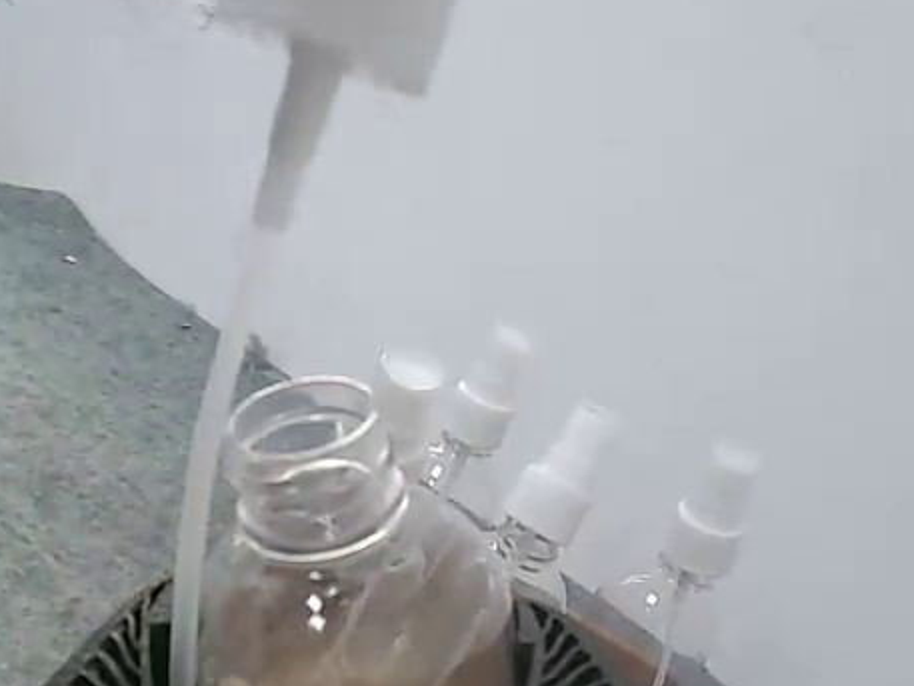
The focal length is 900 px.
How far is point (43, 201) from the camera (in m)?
0.75
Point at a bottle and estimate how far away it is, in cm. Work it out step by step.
Pixel: (549, 501)
Edges: (512, 490), (587, 510)
Size in pixels = sqrt((587 - 512)**2 + (510 - 490)**2) = 78 px
True size ~ 2.5 cm
Depth = focal length * true size / size in pixels = 900 * 2.5 / 78 = 28.8 cm
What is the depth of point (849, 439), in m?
0.49
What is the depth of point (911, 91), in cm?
43.9
